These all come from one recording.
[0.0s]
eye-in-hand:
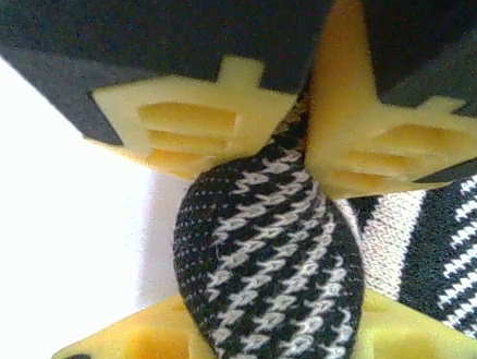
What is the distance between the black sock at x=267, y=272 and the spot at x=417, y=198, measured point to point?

0.070 m

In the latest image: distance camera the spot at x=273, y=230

0.061 m

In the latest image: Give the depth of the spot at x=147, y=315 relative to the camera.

0.077 m

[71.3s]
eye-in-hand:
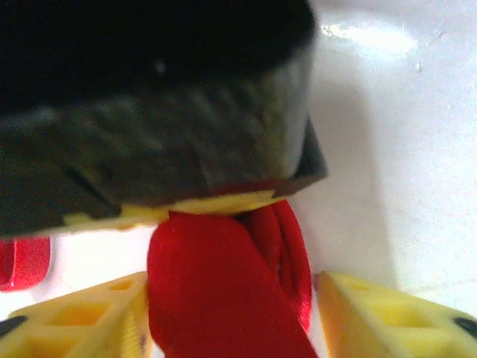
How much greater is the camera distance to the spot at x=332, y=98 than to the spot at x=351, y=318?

0.034 m

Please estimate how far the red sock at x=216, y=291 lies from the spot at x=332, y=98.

0.072 m

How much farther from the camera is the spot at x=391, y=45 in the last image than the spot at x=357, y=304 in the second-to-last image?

0.032 m

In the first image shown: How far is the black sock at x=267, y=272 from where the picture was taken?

0.059 m

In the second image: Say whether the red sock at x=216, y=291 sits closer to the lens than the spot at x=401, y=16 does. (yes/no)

Yes

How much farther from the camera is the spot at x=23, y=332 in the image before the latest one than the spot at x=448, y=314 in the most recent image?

0.036 m

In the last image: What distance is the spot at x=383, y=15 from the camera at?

0.095 m

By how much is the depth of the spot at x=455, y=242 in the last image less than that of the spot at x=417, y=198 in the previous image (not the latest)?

0.031 m

